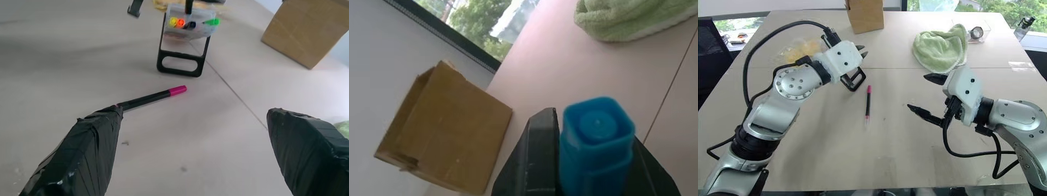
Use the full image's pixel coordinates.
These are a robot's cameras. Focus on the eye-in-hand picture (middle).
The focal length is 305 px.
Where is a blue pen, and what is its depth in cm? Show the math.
Position in the image: (595, 147)
Edges: (559, 175), (626, 177)
Size in pixels = √((626 - 559)² + (177 - 175)²) = 67 px
True size ≈ 1.3 cm
Depth = focal length × true size / size in pixels = 305 × 1.3 / 67 = 5.9 cm
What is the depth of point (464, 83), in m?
0.425
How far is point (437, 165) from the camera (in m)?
0.388
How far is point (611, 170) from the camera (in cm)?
5.7
